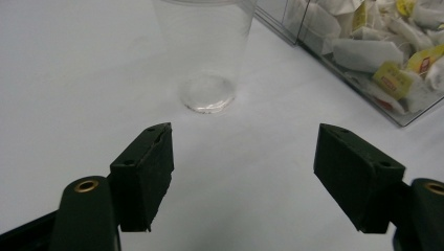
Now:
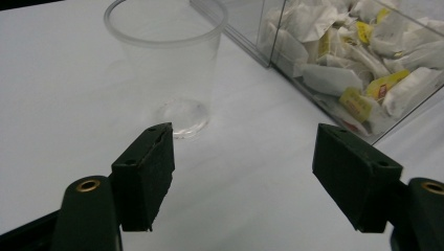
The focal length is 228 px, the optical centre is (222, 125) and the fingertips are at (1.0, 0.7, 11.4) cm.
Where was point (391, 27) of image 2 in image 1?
out of view
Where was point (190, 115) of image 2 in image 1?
[216, 91]
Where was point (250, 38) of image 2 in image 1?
[276, 15]
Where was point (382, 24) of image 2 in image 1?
out of view
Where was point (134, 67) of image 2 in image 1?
[165, 35]
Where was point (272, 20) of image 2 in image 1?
out of view
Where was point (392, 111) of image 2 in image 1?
[436, 85]
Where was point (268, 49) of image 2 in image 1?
[296, 26]
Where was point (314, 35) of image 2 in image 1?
[349, 6]
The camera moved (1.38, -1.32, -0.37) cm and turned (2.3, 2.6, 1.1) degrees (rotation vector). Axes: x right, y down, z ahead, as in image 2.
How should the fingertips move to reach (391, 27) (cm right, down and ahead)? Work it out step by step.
In image 1: out of view, so can't triangulate
Depth ≈ 16.7 cm
Right of the camera ≈ 12.6 cm
Down from the camera ≈ -7.3 cm
From the fingertips = (right, down, depth) - fingertips = (12.6, -7.3, 16.7) - (1.0, 0.7, 11.4) = (11.6, -8.0, 5.3) cm
Is that point where the fingertips would close? no
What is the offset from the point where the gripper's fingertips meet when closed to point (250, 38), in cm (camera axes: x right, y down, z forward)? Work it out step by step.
In image 1: (276, 15)
Lens distortion: small
Corrected for the turn = (276, 15) rotated by (-2.3, -2.6, -1.1) degrees = (262, 26)
Parallax in x = 262 - 250 = 12 px
Pixels from centre = 262 - 222 = 40 px
Depth = (focal length * move right - pixels from centre * move ahead) / parallax = (228 * 1.38 - 40 * (-0.37)) / 12 = (314.64 - (-14.8)) / 12 = 329.44 / 12 = 27.5 cm
Right of the camera ≈ 3.5 cm
Down from the camera ≈ -10.6 cm
From the fingertips = (right, down, depth) - fingertips = (3.5, -10.6, 27.5) - (1.0, 0.7, 11.4) = (2.5, -11.3, 16.1) cm
Is that point where the fingertips would close? no
